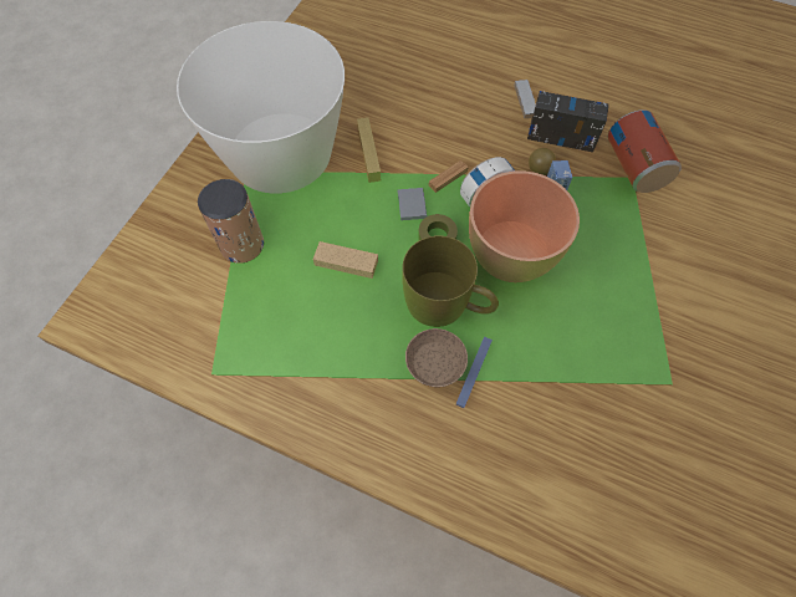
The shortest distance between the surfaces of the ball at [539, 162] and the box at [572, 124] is 4 centimeters.
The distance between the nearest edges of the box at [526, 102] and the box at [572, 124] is 1 centimeter.
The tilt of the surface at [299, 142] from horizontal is 80 degrees.
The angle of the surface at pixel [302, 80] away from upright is 13 degrees.
